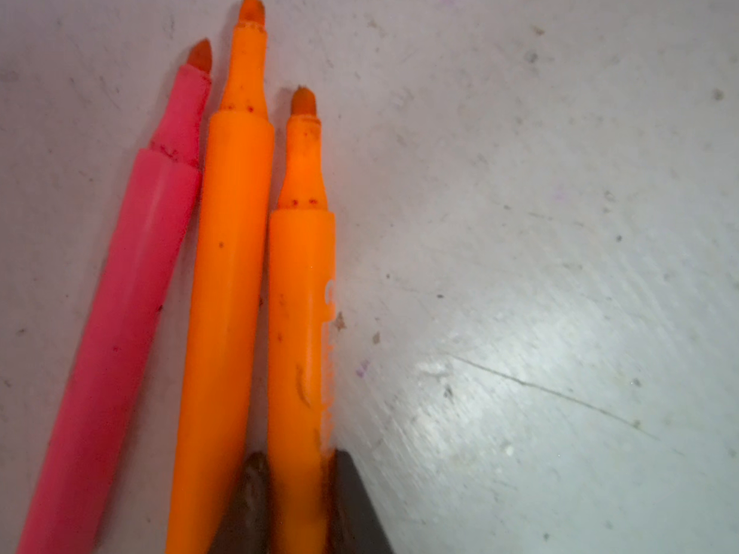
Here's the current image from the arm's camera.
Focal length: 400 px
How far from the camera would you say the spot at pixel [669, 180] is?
4.3 in
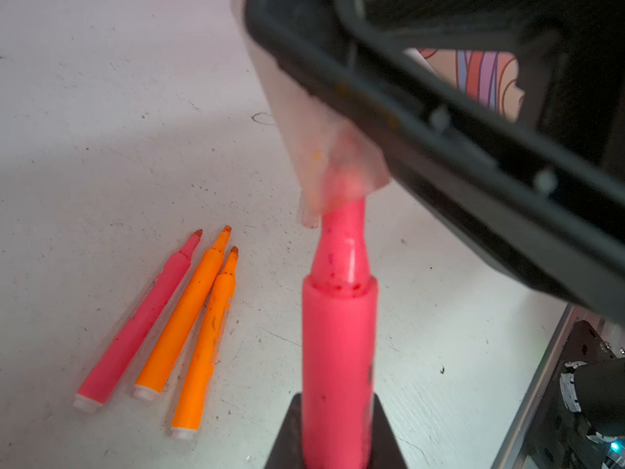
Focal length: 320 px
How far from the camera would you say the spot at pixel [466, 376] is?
11.4 in
